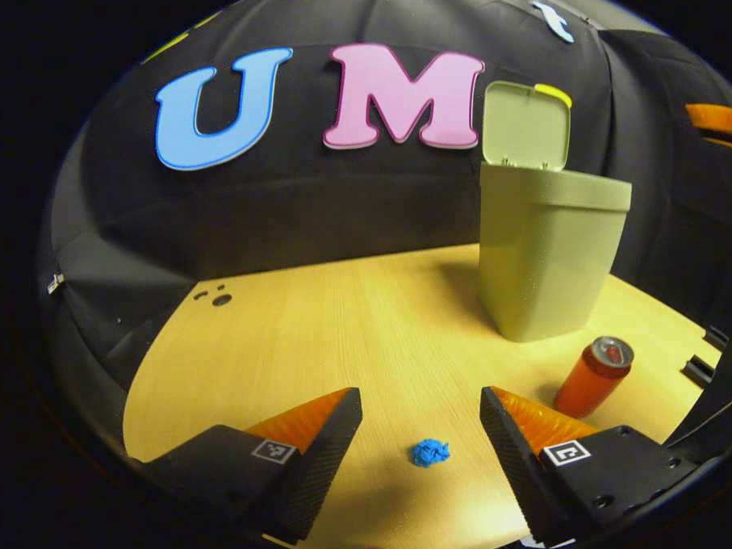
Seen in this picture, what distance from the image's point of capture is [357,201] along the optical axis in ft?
1.80

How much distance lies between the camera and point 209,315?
503 mm

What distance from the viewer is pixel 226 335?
43.7cm

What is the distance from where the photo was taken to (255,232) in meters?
0.55

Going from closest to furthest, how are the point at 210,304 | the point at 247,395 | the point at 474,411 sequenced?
the point at 474,411 → the point at 247,395 → the point at 210,304

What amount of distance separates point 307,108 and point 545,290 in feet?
1.77

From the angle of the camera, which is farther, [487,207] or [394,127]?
[394,127]

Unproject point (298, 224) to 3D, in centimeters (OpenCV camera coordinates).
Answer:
(-15.6, -12.7, 56.1)

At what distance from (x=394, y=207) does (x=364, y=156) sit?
15.4cm

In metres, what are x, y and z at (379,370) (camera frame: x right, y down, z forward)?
(0.014, 0.151, 0.336)

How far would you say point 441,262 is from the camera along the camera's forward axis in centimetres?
61.5

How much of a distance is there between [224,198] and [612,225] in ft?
2.29

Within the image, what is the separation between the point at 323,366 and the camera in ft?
1.16

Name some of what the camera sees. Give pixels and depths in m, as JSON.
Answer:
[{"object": "orange pop can", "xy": [594, 376], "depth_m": 0.153}, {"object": "wooden table", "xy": [319, 342], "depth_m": 0.406}, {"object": "pale green bin", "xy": [550, 253], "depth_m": 0.250}, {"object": "small blue crumpled paper", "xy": [429, 452], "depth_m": 0.192}]

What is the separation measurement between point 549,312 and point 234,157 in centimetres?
63.7

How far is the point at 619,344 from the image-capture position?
0.16 meters

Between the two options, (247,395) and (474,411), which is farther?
(247,395)

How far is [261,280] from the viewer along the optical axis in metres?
0.62
